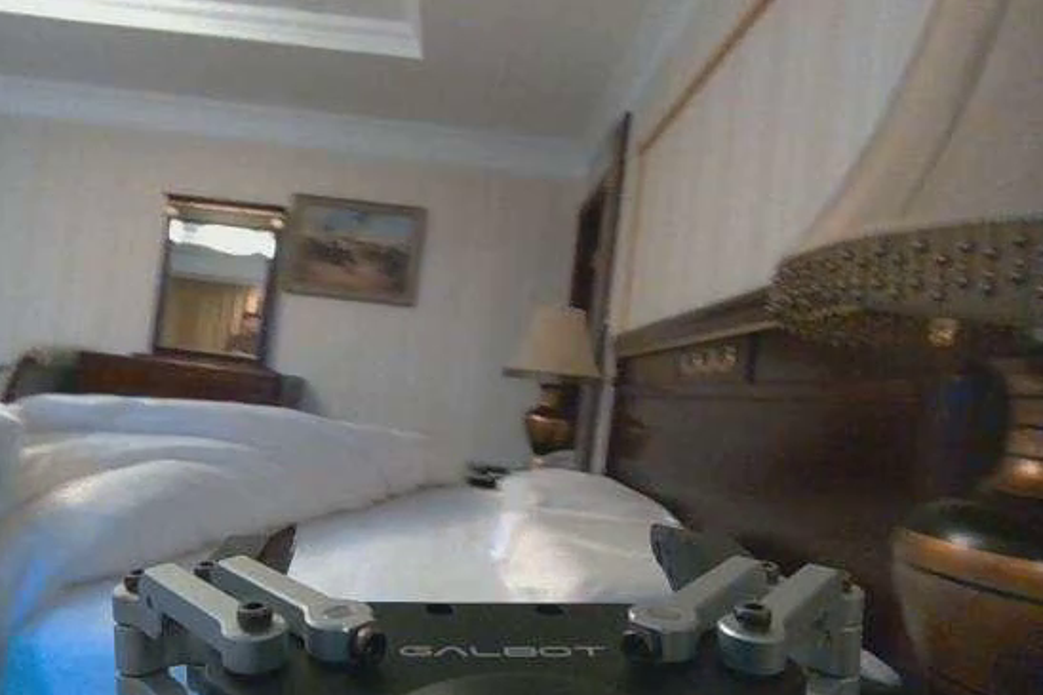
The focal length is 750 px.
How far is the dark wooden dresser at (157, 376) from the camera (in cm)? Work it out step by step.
Actual size ~ 109.9 cm
Opposite edges: (76, 371), (279, 384)
Size in the image = sqrt((279 - 76)**2 + (384 - 371)**2) = 203 px
Distance = focal length * actual size / size in the image = 750 * 109.9 / 203 = 406.0 cm
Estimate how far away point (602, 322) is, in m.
3.294
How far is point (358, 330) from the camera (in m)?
4.447
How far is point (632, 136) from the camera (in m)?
3.206
